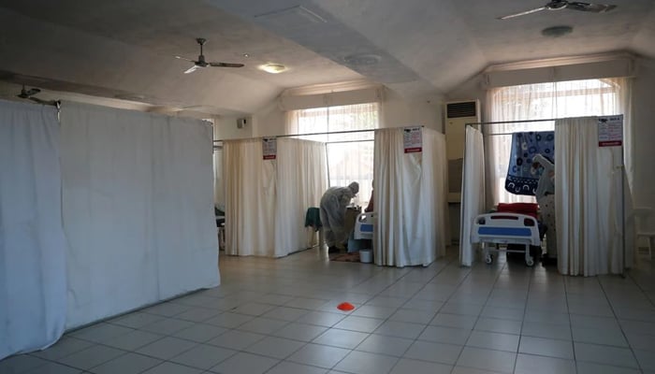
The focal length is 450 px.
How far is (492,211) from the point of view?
7488 millimetres

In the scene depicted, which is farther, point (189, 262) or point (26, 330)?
point (189, 262)

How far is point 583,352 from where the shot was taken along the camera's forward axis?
11.4 ft

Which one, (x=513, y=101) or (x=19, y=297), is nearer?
(x=19, y=297)

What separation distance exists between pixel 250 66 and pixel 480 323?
20.3 ft

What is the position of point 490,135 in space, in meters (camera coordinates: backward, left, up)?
(-8.39, -3.05, 0.97)

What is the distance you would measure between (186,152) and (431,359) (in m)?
3.75

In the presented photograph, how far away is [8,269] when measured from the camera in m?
3.71

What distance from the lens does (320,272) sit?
21.7ft

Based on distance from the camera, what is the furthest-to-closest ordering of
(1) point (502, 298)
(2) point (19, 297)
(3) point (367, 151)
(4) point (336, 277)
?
1. (3) point (367, 151)
2. (4) point (336, 277)
3. (1) point (502, 298)
4. (2) point (19, 297)

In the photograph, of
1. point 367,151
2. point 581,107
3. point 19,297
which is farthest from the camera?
point 367,151

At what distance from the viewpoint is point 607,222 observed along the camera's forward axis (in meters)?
5.82

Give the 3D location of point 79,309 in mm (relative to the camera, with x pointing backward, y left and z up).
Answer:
(-4324, 2390, -1175)

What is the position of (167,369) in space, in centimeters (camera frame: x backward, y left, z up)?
(-340, 121, -138)

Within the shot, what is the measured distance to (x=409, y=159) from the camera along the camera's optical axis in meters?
6.74

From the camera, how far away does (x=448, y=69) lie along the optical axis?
7457 millimetres

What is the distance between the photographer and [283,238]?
7.92 m

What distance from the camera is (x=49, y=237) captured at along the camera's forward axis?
3996 millimetres

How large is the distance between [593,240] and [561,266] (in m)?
0.51

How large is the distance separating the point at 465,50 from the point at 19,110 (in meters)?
6.00

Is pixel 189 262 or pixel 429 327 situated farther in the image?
pixel 189 262

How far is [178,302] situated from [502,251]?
4613 millimetres

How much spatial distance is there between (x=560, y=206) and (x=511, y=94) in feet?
10.2
